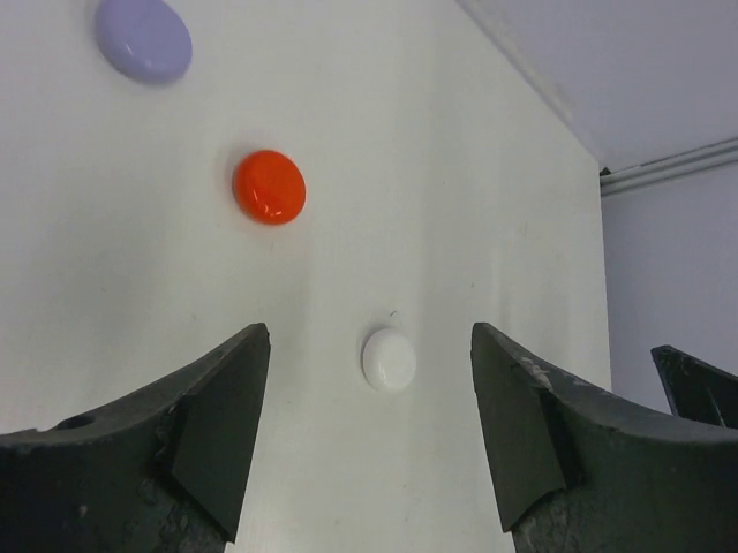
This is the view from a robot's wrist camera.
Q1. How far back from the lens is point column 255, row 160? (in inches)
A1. It's about 11.0 inches away.

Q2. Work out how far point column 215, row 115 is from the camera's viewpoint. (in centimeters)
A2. Estimated at 28.4 centimeters.

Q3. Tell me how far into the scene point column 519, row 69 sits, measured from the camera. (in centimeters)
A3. About 61.9 centimeters from the camera.

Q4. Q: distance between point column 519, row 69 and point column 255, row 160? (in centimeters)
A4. Just about 48.6 centimeters.

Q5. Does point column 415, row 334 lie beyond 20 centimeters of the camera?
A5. Yes

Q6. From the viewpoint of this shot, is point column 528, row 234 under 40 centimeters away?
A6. No

